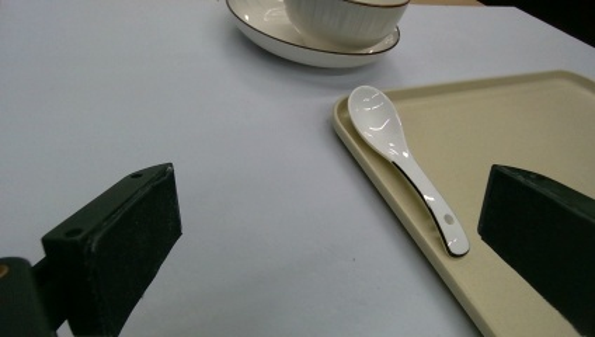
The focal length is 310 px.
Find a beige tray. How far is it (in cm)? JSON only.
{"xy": [515, 121], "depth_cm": 29.4}
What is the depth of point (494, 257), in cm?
18.3
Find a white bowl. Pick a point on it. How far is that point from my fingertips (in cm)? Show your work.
Where the fingertips would meet: pixel (324, 174), depth ≈ 11.2 cm
White bowl: pixel (341, 24), depth ≈ 24.5 cm
Forward = object depth - fingertip depth = 24.5 - 11.2 = 13.3 cm
Right of the fingertips ≈ 2.6 cm
Down from the fingertips ≈ -11.8 cm
Distance = √(forward² + right² + down²) = √(13.3² + 2.6² + (-11.8)²) = 18.0 cm
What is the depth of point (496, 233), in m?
0.086
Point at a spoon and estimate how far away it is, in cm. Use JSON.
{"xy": [372, 111], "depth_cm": 23.2}
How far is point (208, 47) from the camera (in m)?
0.287
